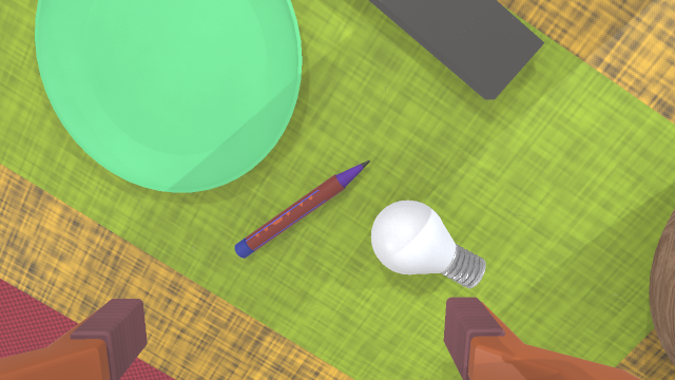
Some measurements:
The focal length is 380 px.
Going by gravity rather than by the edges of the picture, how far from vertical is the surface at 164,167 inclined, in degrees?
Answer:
Approximately 70°
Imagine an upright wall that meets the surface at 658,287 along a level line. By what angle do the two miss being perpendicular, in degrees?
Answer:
Approximately 78°
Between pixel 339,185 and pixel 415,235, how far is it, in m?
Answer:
Approximately 0.05 m
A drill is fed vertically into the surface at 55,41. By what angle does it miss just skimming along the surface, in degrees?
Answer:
Approximately 66°
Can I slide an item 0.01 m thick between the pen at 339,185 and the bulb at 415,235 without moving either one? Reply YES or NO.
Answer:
YES
